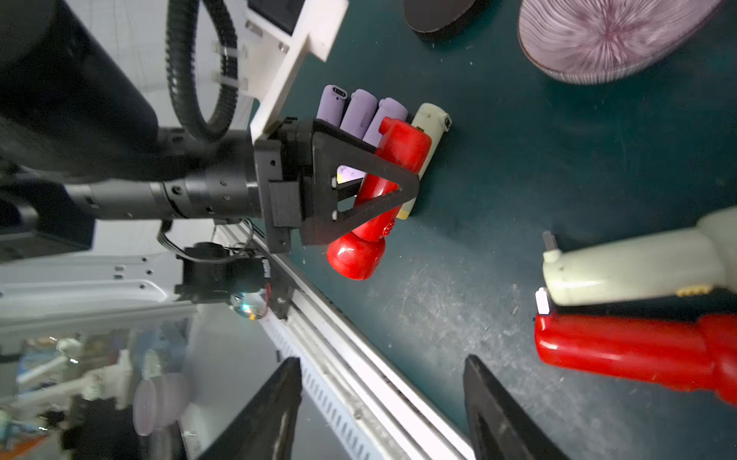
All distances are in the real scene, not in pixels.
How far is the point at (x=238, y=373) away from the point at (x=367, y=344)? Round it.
About 38 centimeters

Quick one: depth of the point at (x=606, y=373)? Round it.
About 17 centimeters

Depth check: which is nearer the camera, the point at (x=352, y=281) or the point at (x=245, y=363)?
The point at (x=352, y=281)

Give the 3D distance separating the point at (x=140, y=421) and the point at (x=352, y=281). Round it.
About 66 centimeters

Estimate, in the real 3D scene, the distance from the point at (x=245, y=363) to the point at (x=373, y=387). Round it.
About 35 centimeters

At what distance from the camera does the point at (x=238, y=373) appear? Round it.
About 54 centimeters

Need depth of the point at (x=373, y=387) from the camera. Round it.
About 32 centimeters

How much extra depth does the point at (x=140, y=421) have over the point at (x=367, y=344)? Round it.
About 26 centimeters

